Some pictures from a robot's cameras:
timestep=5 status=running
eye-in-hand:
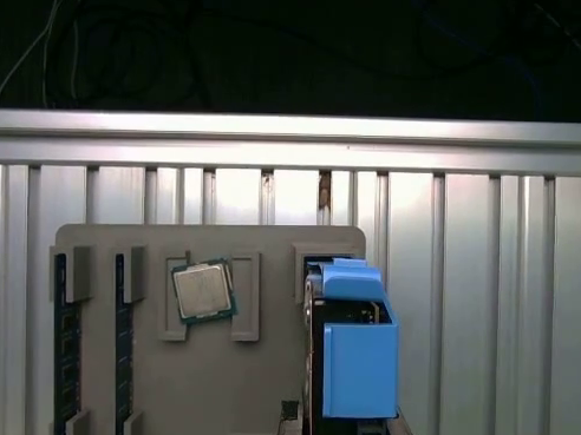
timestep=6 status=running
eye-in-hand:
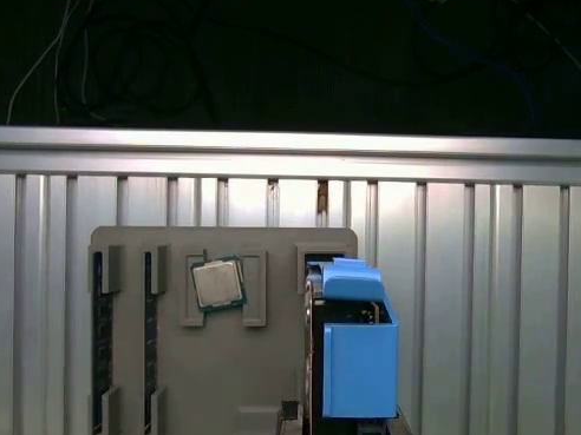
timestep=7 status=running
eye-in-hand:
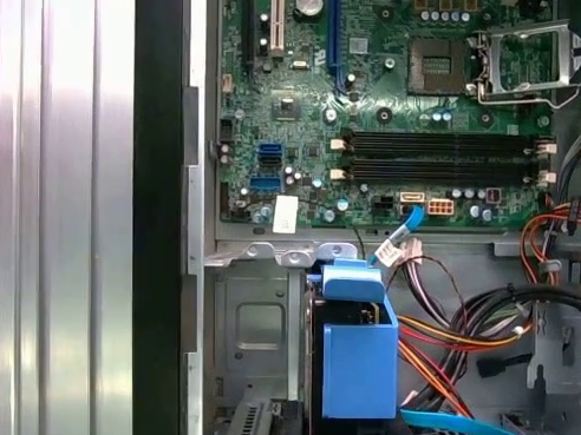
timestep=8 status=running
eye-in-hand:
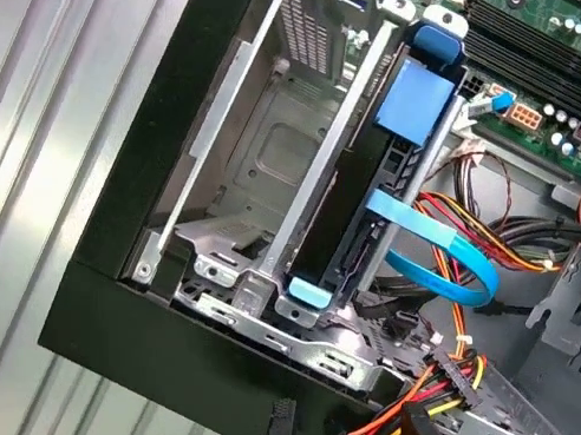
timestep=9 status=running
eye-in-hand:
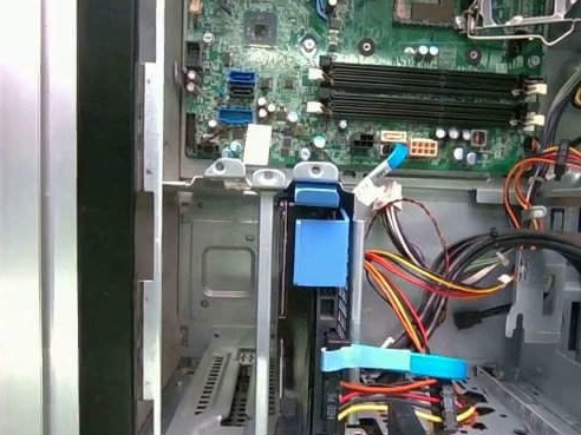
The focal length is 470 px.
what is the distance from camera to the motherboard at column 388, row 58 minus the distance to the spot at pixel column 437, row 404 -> Depth-wise, the motherboard at column 388, row 58 exceeds the spot at pixel column 437, row 404 by 13.3 cm.
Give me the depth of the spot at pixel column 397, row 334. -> The camera is separated from the spot at pixel column 397, row 334 by 33.6 cm.
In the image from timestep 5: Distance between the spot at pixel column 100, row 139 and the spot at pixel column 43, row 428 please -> distance from the spot at pixel column 100, row 139 to the spot at pixel column 43, row 428 is roughly 20.3 cm
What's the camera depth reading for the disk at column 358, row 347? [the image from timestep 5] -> The distance from the camera to the disk at column 358, row 347 is 11.9 cm.
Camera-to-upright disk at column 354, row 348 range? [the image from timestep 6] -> The scene depth at the upright disk at column 354, row 348 is 12.0 cm.
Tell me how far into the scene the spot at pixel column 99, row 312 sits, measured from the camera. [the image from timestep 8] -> The spot at pixel column 99, row 312 sits 17.0 cm from the camera.
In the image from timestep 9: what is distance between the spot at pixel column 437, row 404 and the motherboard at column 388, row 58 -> Going straight from the spot at pixel column 437, row 404 to the motherboard at column 388, row 58 covers 22.7 cm.
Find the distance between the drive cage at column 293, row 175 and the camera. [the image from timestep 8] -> From the lens, the drive cage at column 293, row 175 is about 33.2 cm away.
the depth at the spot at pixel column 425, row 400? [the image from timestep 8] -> Relative to the camera, the spot at pixel column 425, row 400 sits at a depth of 16.2 cm.
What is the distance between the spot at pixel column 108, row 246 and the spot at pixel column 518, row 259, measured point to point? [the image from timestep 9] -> The distance of the spot at pixel column 108, row 246 from the spot at pixel column 518, row 259 is about 23.6 cm.
